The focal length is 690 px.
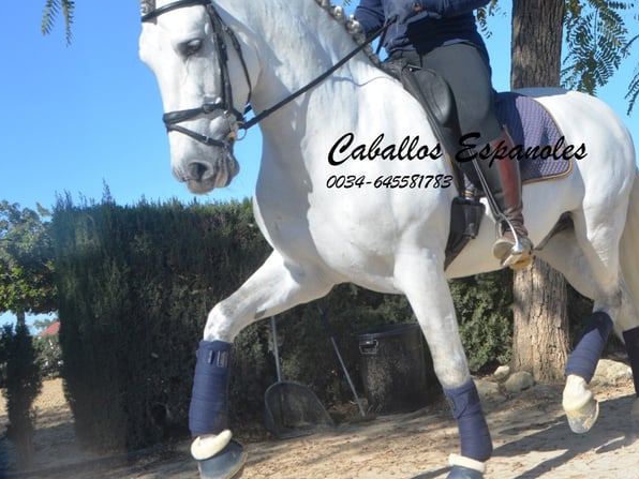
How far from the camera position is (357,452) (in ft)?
16.3

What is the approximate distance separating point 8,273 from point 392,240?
198 inches

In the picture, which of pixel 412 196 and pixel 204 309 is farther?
pixel 204 309

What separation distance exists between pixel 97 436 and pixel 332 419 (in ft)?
6.59

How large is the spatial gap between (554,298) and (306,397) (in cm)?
259

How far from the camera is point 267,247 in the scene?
247 inches

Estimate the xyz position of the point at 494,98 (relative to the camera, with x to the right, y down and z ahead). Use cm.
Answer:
(97, -78, 382)

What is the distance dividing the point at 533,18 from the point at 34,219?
5.52 meters

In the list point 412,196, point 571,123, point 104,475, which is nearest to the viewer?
point 412,196

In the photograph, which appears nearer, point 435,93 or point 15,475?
point 435,93

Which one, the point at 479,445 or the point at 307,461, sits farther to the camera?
the point at 307,461

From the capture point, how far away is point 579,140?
4172 millimetres

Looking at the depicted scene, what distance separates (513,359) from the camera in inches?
268

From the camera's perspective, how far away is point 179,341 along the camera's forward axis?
5.91 metres

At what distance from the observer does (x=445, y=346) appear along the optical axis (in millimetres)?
3420

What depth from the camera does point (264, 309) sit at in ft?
11.9

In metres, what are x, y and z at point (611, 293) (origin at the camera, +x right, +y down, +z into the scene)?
(1.86, 0.34, 4.32)

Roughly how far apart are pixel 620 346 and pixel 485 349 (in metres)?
2.15

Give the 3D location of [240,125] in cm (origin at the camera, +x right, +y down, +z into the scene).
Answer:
(-35, -50, 309)

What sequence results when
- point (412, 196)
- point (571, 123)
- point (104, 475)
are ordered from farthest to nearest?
1. point (104, 475)
2. point (571, 123)
3. point (412, 196)

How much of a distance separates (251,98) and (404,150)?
78 cm

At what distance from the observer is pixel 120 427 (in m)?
5.66

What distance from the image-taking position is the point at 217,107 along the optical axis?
2.95 m
